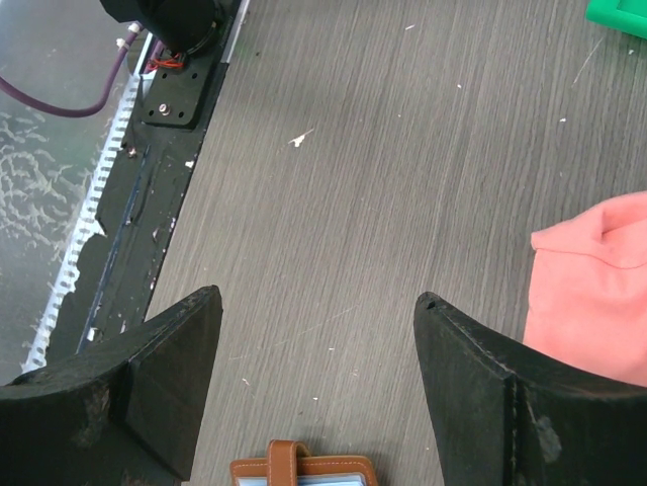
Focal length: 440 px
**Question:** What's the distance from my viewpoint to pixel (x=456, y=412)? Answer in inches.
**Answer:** 4.1

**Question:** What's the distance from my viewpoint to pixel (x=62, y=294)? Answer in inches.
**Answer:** 16.5

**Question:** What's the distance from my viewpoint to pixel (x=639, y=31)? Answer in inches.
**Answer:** 9.9

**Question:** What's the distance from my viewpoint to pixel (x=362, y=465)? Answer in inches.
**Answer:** 9.8

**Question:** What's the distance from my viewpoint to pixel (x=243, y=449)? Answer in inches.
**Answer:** 12.1

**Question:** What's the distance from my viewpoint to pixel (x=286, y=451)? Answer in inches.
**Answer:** 10.4

